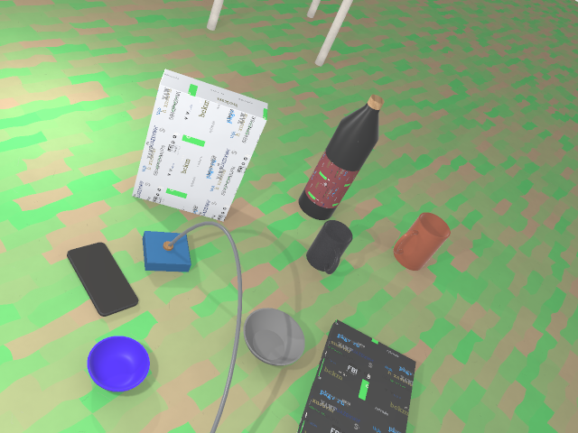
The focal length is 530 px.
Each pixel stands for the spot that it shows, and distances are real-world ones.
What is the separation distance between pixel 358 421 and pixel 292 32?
1.454m

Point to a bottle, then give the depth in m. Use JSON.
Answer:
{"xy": [341, 161], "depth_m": 1.121}

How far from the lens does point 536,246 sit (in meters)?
1.508

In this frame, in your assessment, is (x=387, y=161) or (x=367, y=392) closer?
(x=367, y=392)

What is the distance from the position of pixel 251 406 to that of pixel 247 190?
516mm

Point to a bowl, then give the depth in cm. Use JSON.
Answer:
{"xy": [274, 336], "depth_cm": 95.1}

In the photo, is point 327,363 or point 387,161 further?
point 387,161

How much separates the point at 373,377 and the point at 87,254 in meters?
0.548

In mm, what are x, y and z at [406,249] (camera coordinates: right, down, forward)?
(266, 74, 1210)

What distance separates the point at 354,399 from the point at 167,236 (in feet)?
1.451

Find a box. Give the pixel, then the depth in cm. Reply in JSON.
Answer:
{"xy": [198, 145], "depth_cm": 97.8}

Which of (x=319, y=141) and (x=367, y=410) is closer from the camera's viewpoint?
(x=367, y=410)

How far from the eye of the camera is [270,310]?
0.954 metres

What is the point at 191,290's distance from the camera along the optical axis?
95.8cm

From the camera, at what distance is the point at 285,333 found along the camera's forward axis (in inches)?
37.68

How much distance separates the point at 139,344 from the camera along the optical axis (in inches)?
32.04

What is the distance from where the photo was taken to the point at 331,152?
1.128 meters

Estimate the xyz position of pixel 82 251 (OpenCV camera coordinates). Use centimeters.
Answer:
(-36.1, 6.1, 91.8)

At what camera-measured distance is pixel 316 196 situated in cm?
119.4

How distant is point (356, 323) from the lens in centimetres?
105.4
